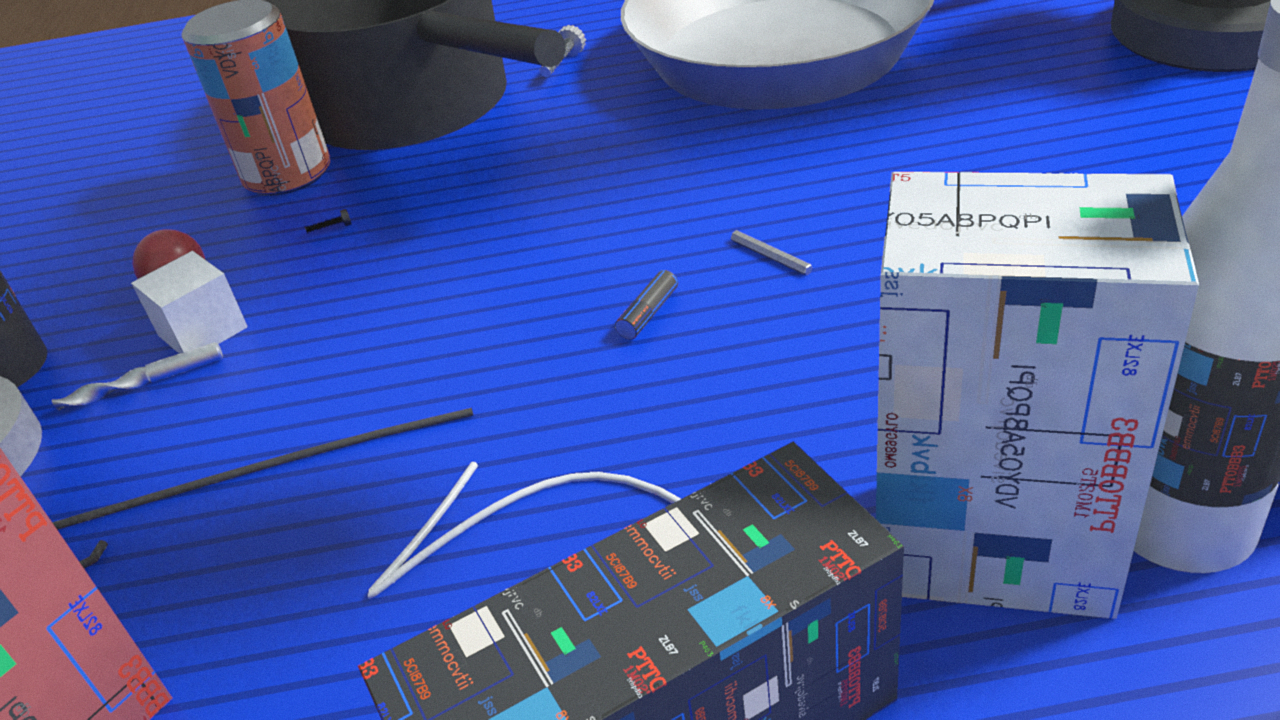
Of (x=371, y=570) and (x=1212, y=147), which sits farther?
(x=1212, y=147)

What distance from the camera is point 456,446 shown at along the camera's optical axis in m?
0.573

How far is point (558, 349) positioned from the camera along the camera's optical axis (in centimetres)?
62.5

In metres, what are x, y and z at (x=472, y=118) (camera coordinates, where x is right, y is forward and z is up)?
(-0.128, 0.849, 0.185)

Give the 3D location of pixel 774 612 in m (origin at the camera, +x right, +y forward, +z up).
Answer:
(0.043, 0.357, -0.081)

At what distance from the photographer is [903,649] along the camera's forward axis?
44.8 cm

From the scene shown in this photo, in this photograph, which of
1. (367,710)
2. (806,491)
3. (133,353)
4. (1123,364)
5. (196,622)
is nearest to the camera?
(1123,364)

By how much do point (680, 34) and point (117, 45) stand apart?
557mm

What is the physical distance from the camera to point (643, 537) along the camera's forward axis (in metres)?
0.388

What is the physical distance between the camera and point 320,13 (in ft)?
2.962

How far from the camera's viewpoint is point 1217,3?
76.7cm

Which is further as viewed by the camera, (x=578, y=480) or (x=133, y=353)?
(x=133, y=353)

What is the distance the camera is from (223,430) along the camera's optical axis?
0.606m

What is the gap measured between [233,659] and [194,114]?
585mm

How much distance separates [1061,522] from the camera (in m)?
0.418

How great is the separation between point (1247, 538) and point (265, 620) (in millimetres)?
421

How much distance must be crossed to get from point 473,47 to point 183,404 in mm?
289
